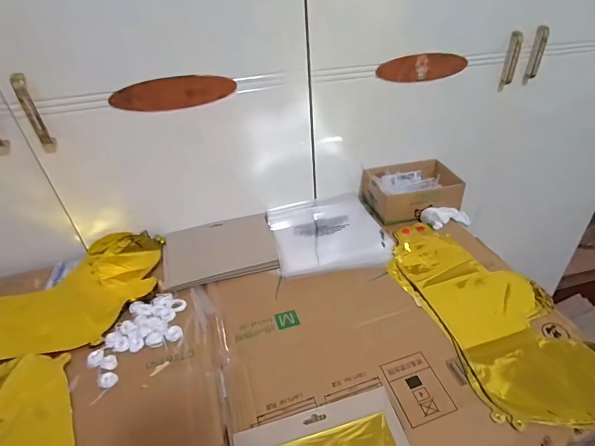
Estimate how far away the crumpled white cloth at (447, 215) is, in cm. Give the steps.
Endpoints: (419, 218), (469, 218)
Actual size ≈ 10.2 cm
Apparent size = 469 - 419 = 50 px
Focal length ≈ 370 px
Depth = focal length · actual size / apparent size = 370 · 10.2 / 50 = 75.5 cm
